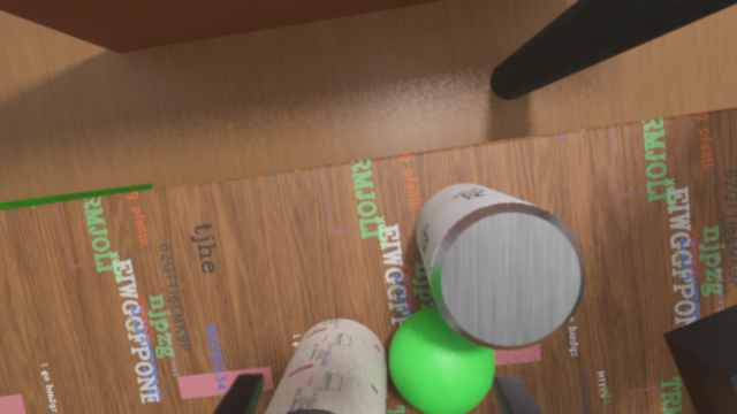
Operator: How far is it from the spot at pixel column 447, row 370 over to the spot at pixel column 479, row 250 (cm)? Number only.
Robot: 10
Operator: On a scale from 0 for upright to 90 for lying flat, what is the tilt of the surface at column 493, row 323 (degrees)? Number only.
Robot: 90
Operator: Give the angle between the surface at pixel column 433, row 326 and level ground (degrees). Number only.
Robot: 63
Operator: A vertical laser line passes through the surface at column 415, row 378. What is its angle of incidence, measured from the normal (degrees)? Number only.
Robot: 34
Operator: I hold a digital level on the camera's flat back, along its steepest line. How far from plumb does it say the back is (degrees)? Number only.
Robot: 82
